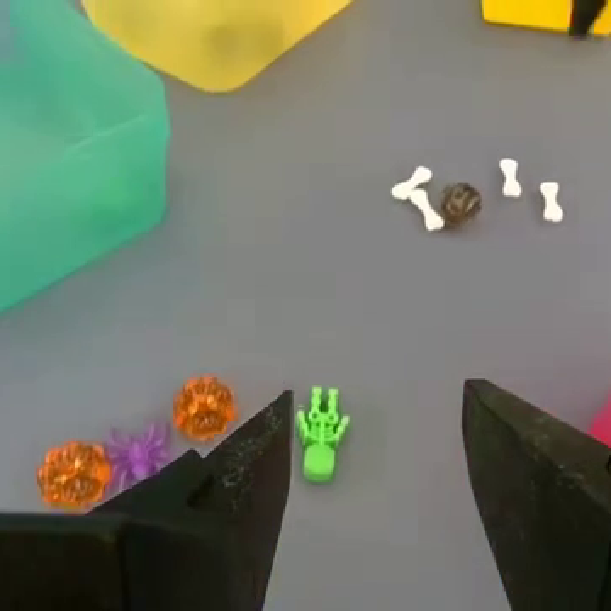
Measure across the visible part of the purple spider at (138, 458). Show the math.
Physical span ≈ 2.0 cm
Edges: (110, 461), (167, 456)
Span in the image = √((167 - 110)² + (461 - 456)²) = 57 px
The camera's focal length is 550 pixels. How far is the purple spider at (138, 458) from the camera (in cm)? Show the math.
Distance = focal length × physical span / span in the image = 550 × 2.0 / 57 = 19.3 cm
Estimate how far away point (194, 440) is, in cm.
20.6
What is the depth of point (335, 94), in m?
0.33
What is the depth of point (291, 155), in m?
0.29
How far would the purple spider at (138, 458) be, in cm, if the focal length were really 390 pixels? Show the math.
Distance = focal length × physical span / span in the image = 390 × 2.0 / 57 = 13.7 cm
